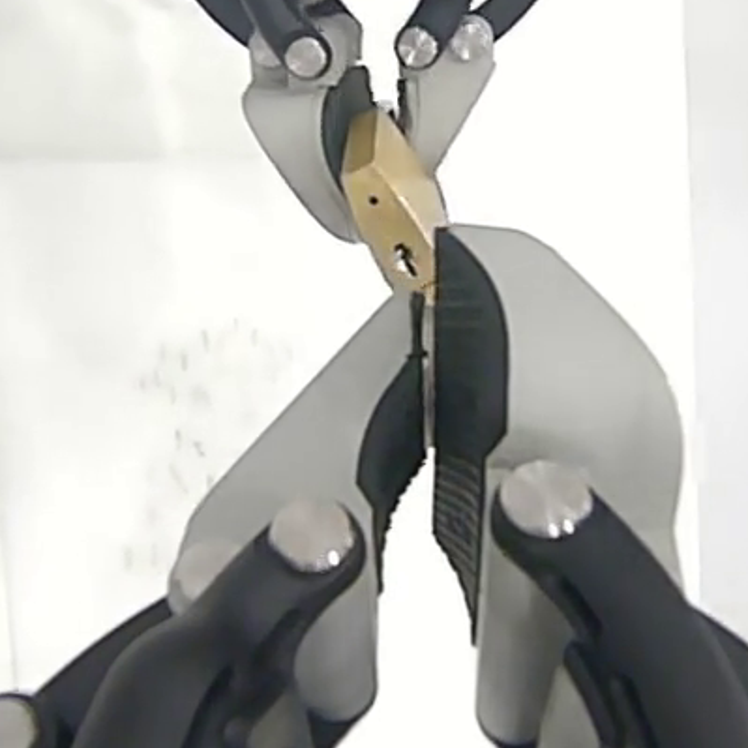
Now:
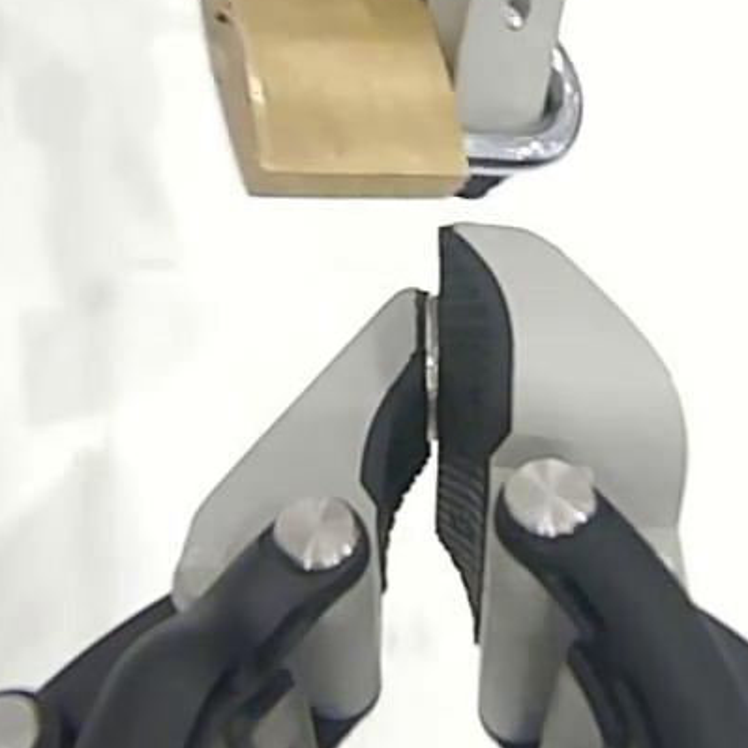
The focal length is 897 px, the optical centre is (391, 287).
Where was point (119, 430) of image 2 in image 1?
[2, 326]
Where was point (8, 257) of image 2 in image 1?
out of view
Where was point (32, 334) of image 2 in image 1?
out of view
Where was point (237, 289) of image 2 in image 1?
[121, 167]
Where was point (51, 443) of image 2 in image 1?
out of view
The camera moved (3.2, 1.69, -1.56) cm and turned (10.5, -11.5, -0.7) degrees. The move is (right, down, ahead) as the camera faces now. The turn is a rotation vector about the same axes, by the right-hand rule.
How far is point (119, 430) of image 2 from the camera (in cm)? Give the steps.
Same point in image 1: (2, 326)
Lens distortion: too large to triangulate
Depth ≈ 35.3 cm
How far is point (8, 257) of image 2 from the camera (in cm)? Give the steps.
Same point in image 1: out of view, so can't triangulate
Depth ≈ 35.1 cm
